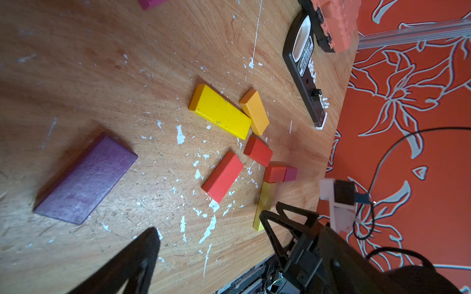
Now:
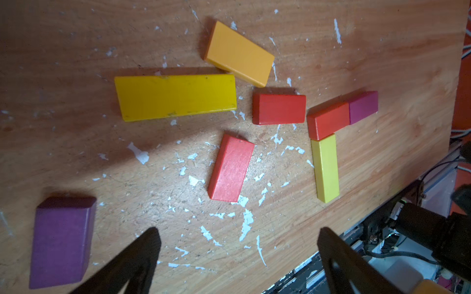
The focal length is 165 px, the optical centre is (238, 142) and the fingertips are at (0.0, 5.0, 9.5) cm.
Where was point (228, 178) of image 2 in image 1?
[220, 183]
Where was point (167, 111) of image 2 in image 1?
[217, 119]
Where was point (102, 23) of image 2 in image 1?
[208, 52]
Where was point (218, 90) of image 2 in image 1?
[242, 123]
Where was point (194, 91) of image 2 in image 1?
[233, 117]
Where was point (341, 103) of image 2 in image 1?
[284, 165]
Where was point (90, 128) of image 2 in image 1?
[165, 101]
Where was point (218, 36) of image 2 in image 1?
[254, 97]
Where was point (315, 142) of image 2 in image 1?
[266, 183]
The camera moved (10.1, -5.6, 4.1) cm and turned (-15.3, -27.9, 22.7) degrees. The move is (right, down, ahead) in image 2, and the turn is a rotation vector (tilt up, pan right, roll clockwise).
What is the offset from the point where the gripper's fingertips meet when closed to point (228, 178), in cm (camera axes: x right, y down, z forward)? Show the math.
Same point in image 1: (220, 183)
Lens distortion: small
With the camera's turn undone = (220, 183) rotated by (15.3, 27.9, -22.7) degrees = (311, 127)
Disparity in x = 311 − 228 = 83 px
Pixels from centre = 311 − 238 = 73 px
Depth = (focal length × move right − pixels from centre × move ahead) / disparity = (165 × 10.1 − 73 × 4.1) / 83 = (1666.5 − 299.3) / 83 = 1367.2 / 83 = 16.5 cm
Right of the camera ≈ -1.0 cm
Down from the camera ≈ 3.4 cm
From the fingertips = (right, down, depth) − fingertips = (-1.0, 3.4, 16.5) − (0.0, 5.0, 9.5) = (-1.0, -1.6, 7.0) cm
If I closed now, would that point be between the fingertips? no
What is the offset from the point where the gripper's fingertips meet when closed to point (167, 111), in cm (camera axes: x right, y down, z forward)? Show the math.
Same point in image 1: (217, 119)
Lens distortion: small
With the camera's turn undone = (217, 119) rotated by (15.3, 27.9, -22.7) degrees = (282, 64)
Disparity in x = 282 − 167 = 115 px
Pixels from centre = 282 − 238 = 44 px
Depth = (focal length × move right − pixels from centre × move ahead) / disparity = (165 × 10.1 − 44 × 4.1) / 115 = (1666.5 − 180.4) / 115 = 1486.1 / 115 = 12.9 cm
Right of the camera = (x − centre x) × depth / focal length = (167 − 238) × 12.9 / 165 = -5.6 cm
Down from the camera = (y − centre y) × depth / focal length = (111 − 142) × 12.9 / 165 = -2.4 cm
From the fingertips = (right, down, depth) − fingertips = (-5.6, -2.4, 12.9) − (0.0, 5.0, 9.5) = (-5.6, -7.4, 3.4) cm
If I closed now, would that point be between the fingertips? no
